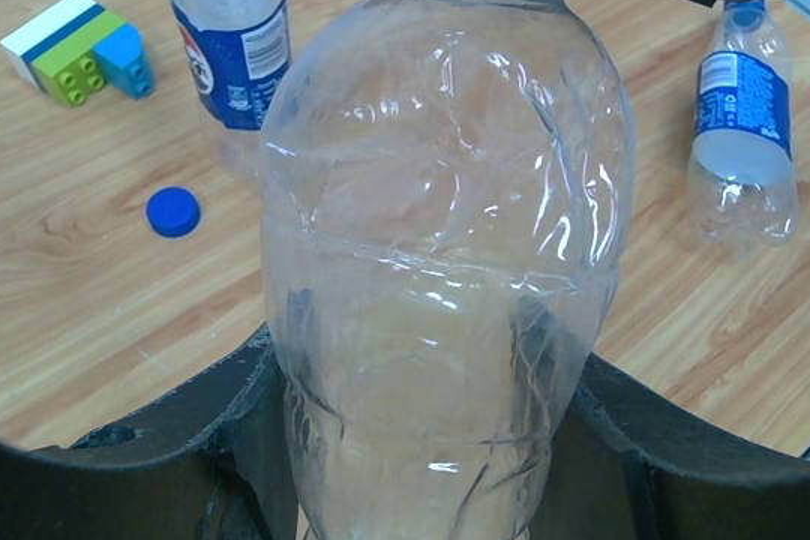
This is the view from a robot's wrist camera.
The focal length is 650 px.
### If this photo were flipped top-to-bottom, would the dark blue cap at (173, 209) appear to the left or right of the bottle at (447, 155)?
left

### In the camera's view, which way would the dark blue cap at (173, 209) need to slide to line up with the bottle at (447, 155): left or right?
right

